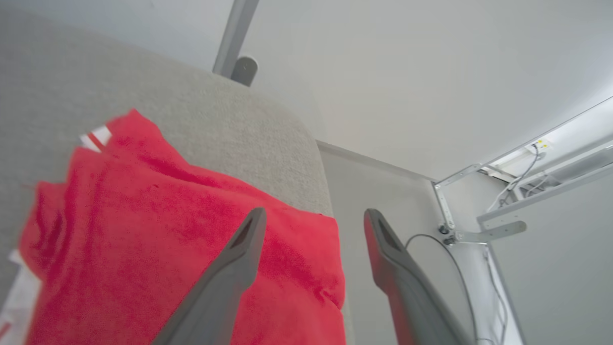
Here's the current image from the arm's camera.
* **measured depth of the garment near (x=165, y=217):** 0.18 m.
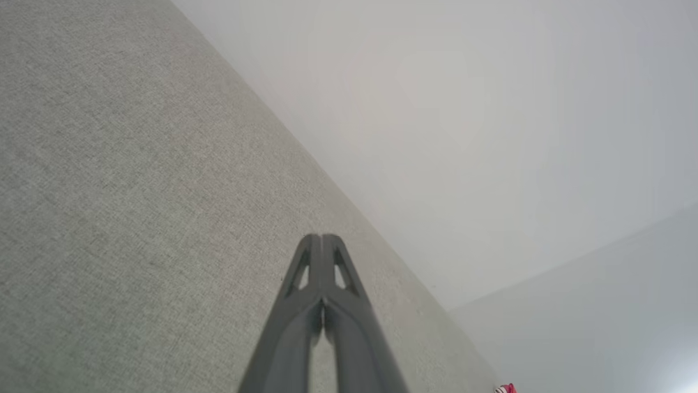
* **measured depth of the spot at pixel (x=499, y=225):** 0.72 m.
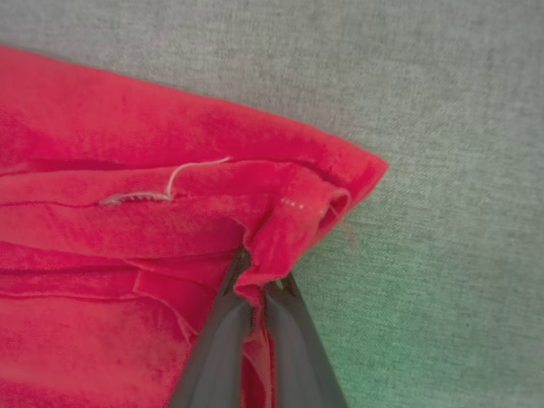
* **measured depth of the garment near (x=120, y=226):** 0.09 m.
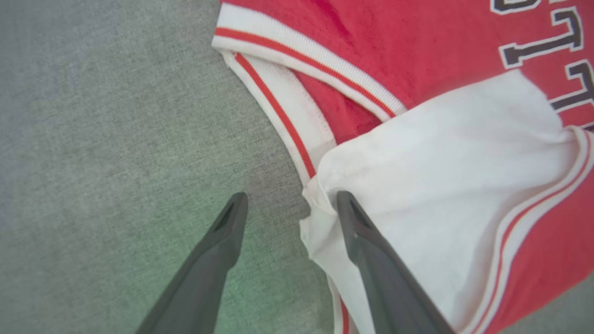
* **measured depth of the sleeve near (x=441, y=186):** 0.12 m.
